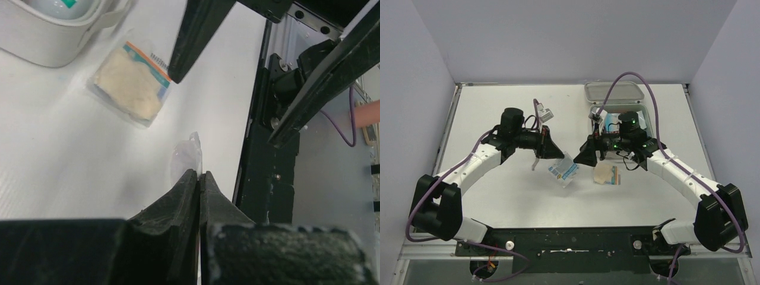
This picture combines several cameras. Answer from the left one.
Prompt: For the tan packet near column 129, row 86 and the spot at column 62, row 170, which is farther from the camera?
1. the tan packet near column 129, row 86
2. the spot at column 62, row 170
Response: 1

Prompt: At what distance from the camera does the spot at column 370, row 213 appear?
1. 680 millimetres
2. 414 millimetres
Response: 1

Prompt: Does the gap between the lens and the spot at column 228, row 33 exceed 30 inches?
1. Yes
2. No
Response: 2

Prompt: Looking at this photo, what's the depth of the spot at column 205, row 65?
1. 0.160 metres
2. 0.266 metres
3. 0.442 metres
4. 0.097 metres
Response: 3

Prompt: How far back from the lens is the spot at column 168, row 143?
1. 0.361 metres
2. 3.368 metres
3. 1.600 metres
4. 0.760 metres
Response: 1

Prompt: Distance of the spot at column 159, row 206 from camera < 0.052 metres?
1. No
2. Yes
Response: 1

